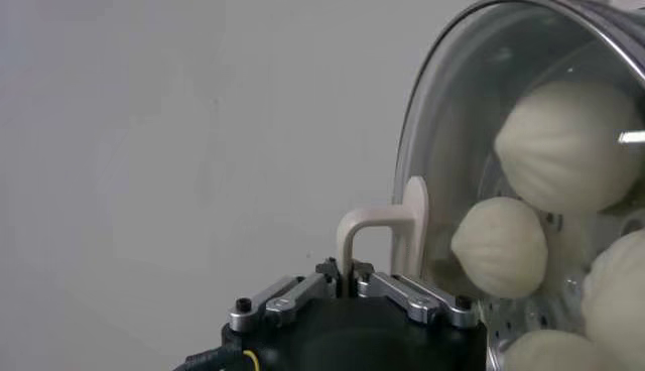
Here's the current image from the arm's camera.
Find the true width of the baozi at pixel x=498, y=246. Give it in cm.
6.2 centimetres
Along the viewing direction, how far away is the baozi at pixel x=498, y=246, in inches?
9.1 inches
